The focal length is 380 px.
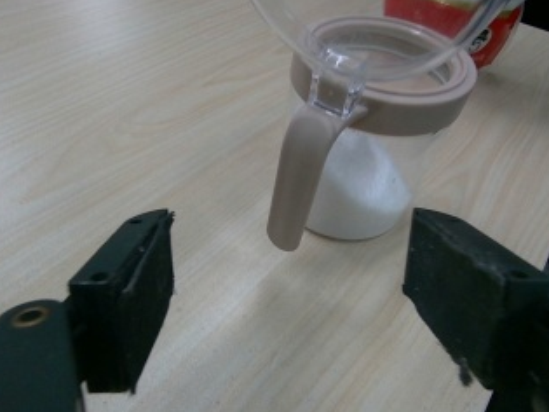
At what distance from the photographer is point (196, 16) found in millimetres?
383

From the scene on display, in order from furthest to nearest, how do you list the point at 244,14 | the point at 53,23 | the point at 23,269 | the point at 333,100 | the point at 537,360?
1. the point at 244,14
2. the point at 53,23
3. the point at 23,269
4. the point at 333,100
5. the point at 537,360

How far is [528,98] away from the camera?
338mm

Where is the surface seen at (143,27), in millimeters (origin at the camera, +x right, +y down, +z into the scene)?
(-126, -172, 358)

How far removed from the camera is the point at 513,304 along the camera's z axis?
0.067 metres

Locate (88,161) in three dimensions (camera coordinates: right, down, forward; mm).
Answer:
(-119, -28, 237)

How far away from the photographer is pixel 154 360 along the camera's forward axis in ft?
0.541

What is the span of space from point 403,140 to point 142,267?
0.417 ft

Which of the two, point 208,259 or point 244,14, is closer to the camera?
point 208,259

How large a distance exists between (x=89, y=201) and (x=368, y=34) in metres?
0.179

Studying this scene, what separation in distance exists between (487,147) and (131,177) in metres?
0.255

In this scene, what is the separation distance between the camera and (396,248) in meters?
0.217

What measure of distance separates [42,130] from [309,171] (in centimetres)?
20.5

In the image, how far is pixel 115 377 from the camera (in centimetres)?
6.9

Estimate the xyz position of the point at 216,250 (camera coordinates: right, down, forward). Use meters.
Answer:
(-0.031, 0.024, 0.205)

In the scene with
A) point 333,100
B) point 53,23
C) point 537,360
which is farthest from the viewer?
point 53,23

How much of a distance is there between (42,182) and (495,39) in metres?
0.361

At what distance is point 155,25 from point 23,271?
10.84 inches

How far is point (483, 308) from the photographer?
72mm

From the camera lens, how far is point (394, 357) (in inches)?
6.96

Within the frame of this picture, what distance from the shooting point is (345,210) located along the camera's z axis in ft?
0.656

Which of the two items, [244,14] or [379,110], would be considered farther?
[244,14]

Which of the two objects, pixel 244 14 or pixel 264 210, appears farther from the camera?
pixel 244 14
